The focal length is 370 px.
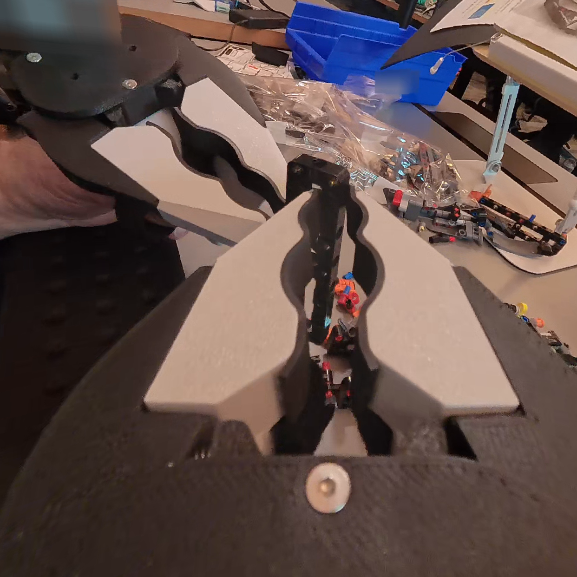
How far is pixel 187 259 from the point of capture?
30.6 centimetres

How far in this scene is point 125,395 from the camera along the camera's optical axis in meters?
0.072

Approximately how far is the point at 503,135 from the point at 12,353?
546 mm

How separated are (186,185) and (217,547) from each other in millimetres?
135

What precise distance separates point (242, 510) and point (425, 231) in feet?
1.252

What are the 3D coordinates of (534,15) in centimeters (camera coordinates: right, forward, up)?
(27.3, 34.0, 30.4)

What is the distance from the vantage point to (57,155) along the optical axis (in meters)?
0.159

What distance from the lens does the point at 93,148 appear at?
0.161m

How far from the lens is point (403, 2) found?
972mm

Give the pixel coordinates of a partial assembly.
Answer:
[509,217]

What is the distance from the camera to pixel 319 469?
0.184 ft

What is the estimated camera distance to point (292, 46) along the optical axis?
0.661 metres

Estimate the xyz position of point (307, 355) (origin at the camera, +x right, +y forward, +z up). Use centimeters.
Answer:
(0.5, 8.1, -1.3)

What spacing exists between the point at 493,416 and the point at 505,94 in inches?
19.19

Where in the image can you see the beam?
[323, 246]

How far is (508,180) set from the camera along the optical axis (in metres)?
0.508
